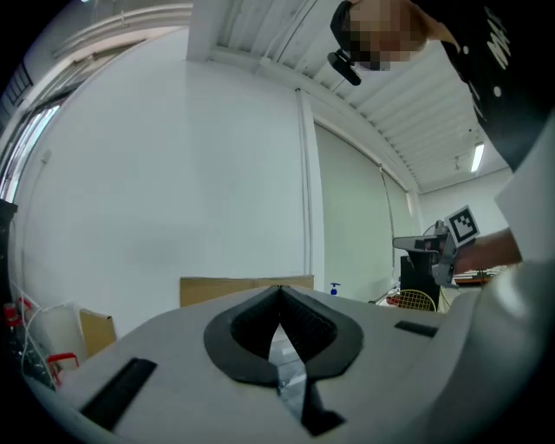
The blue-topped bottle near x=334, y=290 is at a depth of 22in.
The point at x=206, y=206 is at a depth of 21in.
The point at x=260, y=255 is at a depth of 23in.
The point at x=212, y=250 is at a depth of 20in.
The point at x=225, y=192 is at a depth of 22in.
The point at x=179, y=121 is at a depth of 20in.
